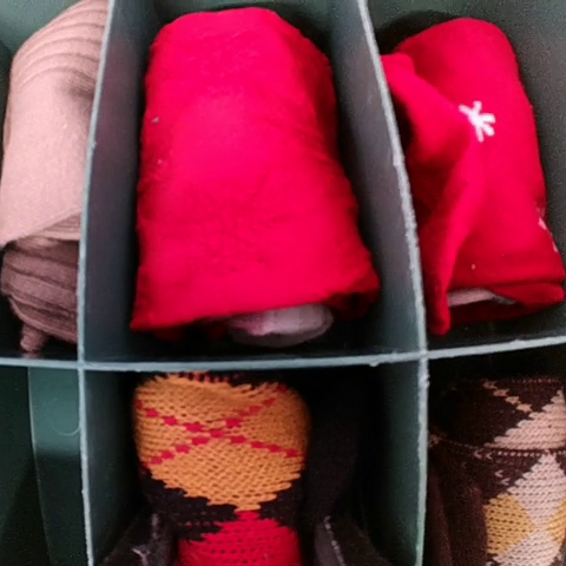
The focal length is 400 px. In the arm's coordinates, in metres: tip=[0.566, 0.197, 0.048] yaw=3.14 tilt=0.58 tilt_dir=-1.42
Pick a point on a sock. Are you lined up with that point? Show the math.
Sock: pixel (222, 439)
Going straight down, the gripper lands at: (242, 495)
Gap right in the image ≈ -0.001 m
Gap up in the image ≈ 0.022 m
Image right, in the arm's axes = (cos(yaw), sin(yaw)) = (cos(3.14), sin(3.14)) = (-1.000, 0.002)
Image up, in the arm's axes = (-sin(yaw), cos(yaw)) = (-0.002, -1.000)
Move = gap right · image right + gap up · image up = -0.001 · (-1.000, 0.002) + 0.022 · (-0.002, -1.000) = (0.001, -0.022) m
New position = tip + move = (0.566, 0.197) + (0.001, -0.022) = (0.567, 0.175) m
Length of the move = √(0.001² + (-0.022)²) = 0.022 m
Lined up (within 0.02 m)? 0.022 ≥ 0.02, so no
